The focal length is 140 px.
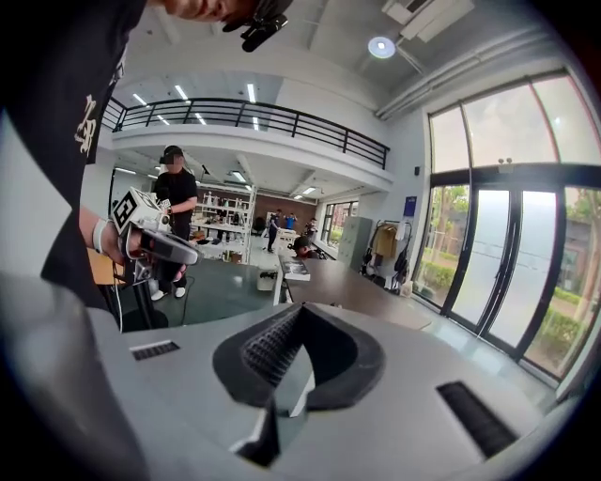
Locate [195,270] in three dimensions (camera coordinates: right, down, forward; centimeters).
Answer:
(-197.6, 65.3, 222.6)

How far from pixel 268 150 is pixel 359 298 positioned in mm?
3001

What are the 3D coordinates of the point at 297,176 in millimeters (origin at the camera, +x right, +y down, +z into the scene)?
(-185, -2047, 4728)

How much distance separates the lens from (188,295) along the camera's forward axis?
149.7 centimetres

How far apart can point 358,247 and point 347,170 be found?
2.136m

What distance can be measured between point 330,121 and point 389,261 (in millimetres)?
3734

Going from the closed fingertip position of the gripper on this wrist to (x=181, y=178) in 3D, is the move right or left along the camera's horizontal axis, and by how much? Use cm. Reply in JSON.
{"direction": "left", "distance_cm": 136.8}

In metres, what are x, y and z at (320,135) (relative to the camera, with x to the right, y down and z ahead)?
(0.439, -2.401, 3.015)

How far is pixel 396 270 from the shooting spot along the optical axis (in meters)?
2.483

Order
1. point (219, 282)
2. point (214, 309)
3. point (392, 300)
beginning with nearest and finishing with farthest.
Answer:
point (392, 300) < point (214, 309) < point (219, 282)

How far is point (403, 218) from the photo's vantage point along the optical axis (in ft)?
9.473

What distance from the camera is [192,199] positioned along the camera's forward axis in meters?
1.342

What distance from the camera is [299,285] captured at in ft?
3.014

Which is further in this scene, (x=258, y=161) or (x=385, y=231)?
(x=258, y=161)

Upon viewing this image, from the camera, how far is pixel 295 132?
2.864m

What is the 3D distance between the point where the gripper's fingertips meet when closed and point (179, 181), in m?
1.916

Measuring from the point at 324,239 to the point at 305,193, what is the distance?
2.180 metres

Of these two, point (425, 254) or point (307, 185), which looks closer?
point (425, 254)

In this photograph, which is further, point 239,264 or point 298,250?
point 239,264

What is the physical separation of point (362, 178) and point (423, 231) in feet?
6.194

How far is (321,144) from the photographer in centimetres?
306.5

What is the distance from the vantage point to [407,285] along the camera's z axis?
254.6 cm

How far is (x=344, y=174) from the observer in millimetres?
3051

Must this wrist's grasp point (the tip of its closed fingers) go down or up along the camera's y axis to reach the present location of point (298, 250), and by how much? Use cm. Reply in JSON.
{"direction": "down", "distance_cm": 15.6}

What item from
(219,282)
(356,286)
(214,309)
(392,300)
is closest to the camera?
(392,300)

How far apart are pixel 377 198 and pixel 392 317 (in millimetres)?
3908

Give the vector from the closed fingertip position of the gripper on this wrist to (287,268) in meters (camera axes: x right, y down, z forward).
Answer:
(-0.107, 0.206, 0.973)
